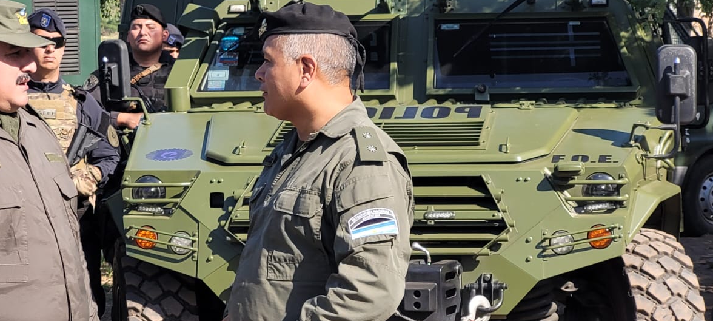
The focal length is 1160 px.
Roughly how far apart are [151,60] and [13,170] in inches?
151

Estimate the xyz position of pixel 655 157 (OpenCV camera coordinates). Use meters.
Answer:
(1.25, -0.01, 4.92)

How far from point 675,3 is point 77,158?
14.0ft

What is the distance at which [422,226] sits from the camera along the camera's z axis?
457 centimetres

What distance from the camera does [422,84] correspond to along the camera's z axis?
595 cm

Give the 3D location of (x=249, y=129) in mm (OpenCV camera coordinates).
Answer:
(-492, -142, 5321)

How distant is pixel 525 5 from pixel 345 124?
3705mm

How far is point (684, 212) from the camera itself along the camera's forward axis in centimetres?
929

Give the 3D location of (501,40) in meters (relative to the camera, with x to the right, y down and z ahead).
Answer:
(0.75, -0.63, 6.08)

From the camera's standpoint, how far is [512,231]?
451cm

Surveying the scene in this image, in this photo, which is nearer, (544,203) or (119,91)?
(544,203)

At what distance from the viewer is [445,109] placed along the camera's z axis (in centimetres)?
546

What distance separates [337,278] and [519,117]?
2935 millimetres

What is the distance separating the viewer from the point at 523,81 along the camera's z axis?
594 centimetres

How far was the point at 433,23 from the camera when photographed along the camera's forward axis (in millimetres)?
6165

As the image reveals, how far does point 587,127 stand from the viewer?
5.22 meters

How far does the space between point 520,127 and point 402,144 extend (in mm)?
540

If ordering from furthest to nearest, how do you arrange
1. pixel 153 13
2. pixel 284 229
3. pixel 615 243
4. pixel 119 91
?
1. pixel 153 13
2. pixel 119 91
3. pixel 615 243
4. pixel 284 229

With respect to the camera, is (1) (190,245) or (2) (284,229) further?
(1) (190,245)

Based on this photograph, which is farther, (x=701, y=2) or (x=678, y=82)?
(x=701, y=2)

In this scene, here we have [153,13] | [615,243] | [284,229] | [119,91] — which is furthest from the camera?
[153,13]

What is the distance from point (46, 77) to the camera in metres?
5.27

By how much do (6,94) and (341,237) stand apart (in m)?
1.05
